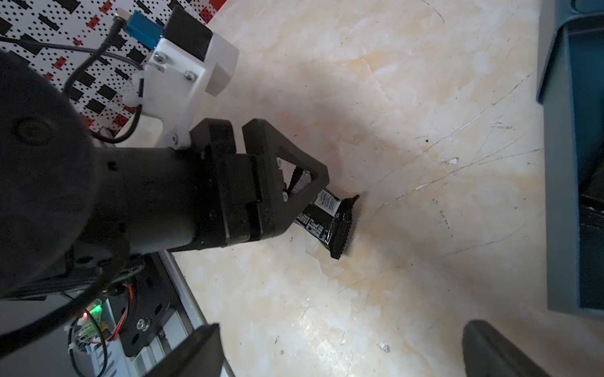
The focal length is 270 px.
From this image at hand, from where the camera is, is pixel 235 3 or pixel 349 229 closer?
pixel 349 229

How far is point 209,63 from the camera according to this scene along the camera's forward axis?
7.57 inches

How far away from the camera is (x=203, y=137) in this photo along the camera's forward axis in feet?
0.551

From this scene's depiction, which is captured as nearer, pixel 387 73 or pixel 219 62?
pixel 219 62

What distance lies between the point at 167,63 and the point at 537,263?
10.41 inches

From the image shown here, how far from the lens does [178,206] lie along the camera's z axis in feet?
0.523

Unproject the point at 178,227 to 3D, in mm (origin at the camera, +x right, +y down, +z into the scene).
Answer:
(-67, 20, 162)

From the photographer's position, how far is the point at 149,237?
0.505 feet

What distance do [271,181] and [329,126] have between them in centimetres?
13.9

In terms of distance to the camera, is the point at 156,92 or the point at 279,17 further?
the point at 279,17

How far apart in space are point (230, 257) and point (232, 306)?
0.045 meters

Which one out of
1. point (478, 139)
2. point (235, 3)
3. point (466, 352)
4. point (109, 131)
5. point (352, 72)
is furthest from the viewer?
point (109, 131)

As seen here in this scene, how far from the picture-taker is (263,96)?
0.361 meters

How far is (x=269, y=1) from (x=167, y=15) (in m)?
0.215

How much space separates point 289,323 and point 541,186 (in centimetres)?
21.6

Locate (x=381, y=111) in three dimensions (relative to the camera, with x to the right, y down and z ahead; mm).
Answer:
(80, -71, 261)

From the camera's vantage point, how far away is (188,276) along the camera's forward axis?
1.020 feet

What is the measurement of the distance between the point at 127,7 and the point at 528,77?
0.597 m

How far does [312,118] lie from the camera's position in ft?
0.995

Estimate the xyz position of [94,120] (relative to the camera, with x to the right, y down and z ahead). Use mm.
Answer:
(-371, -116, 554)

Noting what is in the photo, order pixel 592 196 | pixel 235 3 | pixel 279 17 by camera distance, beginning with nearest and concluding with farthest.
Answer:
pixel 592 196
pixel 279 17
pixel 235 3

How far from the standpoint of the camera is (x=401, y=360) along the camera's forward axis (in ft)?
0.591

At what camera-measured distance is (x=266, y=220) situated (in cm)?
16.5
